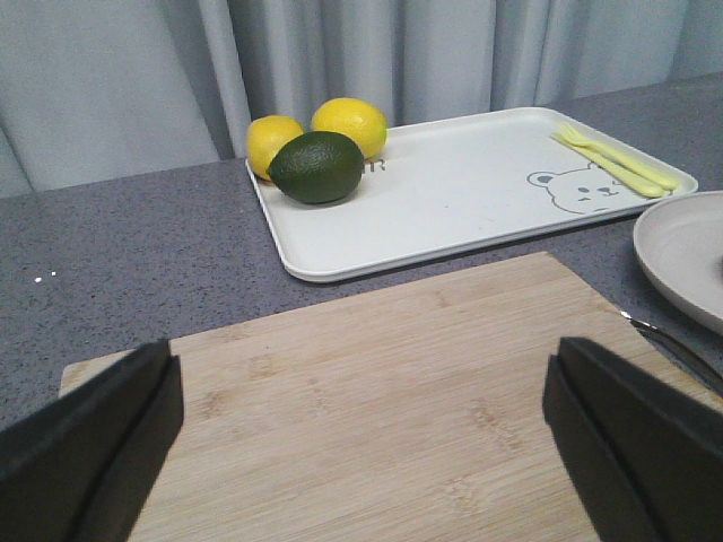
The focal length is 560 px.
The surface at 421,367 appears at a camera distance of twelve inches.
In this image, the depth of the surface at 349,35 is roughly twenty-four inches.
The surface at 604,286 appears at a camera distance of sixteen inches.
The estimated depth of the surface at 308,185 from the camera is eighteen inches.
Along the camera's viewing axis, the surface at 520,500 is ten inches out.
